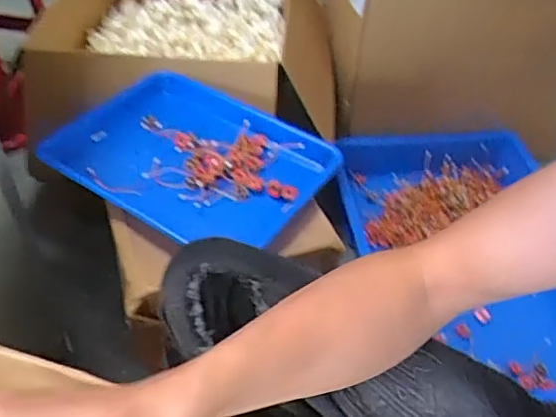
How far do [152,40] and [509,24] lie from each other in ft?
2.378

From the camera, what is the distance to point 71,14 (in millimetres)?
1224

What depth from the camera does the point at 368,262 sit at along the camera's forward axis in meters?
0.425

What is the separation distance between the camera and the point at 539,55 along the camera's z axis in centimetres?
111.0

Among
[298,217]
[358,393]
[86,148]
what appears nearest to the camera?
[358,393]

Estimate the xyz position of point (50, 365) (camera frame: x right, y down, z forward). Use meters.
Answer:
(-0.170, 0.117, 0.429)

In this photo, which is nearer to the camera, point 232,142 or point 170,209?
point 170,209

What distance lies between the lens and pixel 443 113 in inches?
46.79

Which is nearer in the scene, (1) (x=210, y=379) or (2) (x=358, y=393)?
(1) (x=210, y=379)

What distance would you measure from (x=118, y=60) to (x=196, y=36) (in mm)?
445

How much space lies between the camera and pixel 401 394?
428 millimetres

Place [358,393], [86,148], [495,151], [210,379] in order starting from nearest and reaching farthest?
[210,379]
[358,393]
[86,148]
[495,151]

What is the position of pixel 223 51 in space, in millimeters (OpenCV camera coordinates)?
(-123, -352, 1289)

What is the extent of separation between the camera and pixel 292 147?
30.03 inches

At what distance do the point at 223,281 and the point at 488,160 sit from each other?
948mm

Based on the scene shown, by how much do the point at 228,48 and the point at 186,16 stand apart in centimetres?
13.9

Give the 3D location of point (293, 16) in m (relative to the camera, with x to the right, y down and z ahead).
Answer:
(0.032, -0.382, 1.144)

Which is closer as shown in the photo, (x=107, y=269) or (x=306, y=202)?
(x=306, y=202)

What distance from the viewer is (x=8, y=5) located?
1864 mm

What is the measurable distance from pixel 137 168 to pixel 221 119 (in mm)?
140

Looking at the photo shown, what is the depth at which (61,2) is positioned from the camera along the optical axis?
116.1 centimetres

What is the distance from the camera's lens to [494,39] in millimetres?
1086

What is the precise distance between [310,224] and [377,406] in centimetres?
30.2
